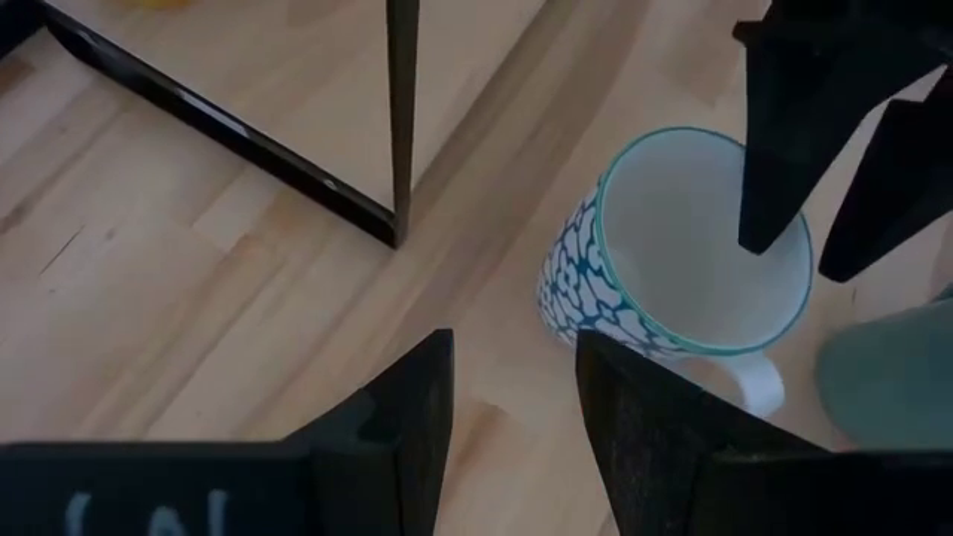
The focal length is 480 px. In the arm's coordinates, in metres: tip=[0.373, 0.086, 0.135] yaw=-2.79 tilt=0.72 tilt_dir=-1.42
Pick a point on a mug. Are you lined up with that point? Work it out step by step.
Mug: at (652, 280)
Where the gripper would land if lowered vertically: (451, 408)
Gap right in the image ≈ 0.072 m
Gap up in the image ≈ 0.045 m
Image right, in the arm's axes = (cos(yaw), sin(yaw)) = (cos(-2.79), sin(-2.79)) = (-0.939, -0.344)
Image up, in the arm's axes = (-sin(yaw), cos(yaw)) = (0.344, -0.939)
Move = gap right * image right + gap up * image up = 0.072 * (-0.939, -0.344) + 0.045 * (0.344, -0.939) = (-0.052, -0.067) m
Target = tip + move = (0.373, 0.086) + (-0.052, -0.067) = (0.321, 0.019) m
Distance to move = sqrt((-0.052)^2 + (-0.067)^2) = 0.085 m
Lined up (within 0.02 m)? 0.085 >= 0.02, so no
